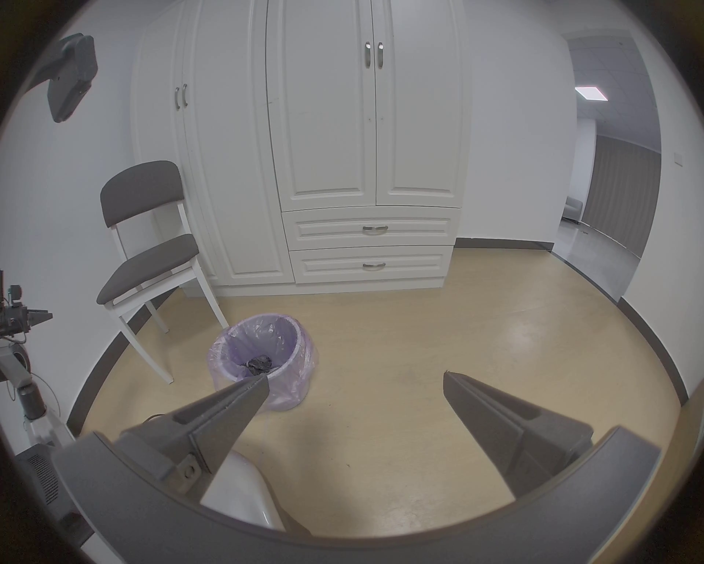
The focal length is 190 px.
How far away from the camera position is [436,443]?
1.327ft

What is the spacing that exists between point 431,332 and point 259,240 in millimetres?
867

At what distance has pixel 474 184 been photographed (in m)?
1.17

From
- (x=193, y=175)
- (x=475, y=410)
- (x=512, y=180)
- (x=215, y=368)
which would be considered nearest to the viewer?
(x=475, y=410)

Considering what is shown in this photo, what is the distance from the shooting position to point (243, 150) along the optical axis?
593mm

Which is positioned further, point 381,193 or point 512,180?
point 512,180

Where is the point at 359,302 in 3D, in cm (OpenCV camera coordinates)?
(3.8, 9.6, 94.8)

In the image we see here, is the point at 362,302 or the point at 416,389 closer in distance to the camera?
the point at 416,389

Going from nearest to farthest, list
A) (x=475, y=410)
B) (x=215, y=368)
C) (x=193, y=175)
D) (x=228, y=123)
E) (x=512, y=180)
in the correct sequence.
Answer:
(x=475, y=410)
(x=215, y=368)
(x=228, y=123)
(x=193, y=175)
(x=512, y=180)

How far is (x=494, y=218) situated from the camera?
1304mm

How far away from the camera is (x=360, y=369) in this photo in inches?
24.95

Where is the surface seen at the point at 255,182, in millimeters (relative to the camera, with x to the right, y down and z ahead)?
(-395, -408, 672)

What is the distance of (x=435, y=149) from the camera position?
619mm

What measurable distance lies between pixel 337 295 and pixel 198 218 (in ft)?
2.64

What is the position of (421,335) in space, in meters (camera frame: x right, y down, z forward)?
(0.288, 0.216, 0.747)

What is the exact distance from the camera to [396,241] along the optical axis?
840 mm

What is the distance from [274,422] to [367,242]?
770mm

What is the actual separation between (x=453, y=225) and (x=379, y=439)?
34.54 inches

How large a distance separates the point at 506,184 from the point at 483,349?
1.34 m

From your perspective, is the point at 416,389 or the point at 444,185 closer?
the point at 416,389

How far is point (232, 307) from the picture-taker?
929 mm

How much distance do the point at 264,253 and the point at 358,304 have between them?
0.52 metres

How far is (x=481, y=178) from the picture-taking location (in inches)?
44.67
